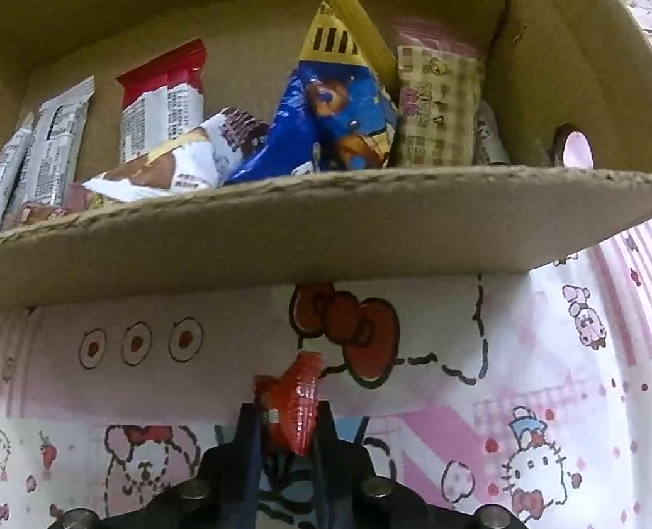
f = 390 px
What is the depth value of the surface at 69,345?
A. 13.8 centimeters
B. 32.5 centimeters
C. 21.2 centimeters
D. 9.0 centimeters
A
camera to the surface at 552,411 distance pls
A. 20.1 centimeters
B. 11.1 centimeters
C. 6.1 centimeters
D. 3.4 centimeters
B
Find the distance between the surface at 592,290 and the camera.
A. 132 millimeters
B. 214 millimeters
A
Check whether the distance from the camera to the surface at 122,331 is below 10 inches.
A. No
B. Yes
B
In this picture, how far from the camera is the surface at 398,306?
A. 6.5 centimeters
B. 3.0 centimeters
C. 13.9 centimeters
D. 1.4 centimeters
C
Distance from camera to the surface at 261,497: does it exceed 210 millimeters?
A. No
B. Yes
A
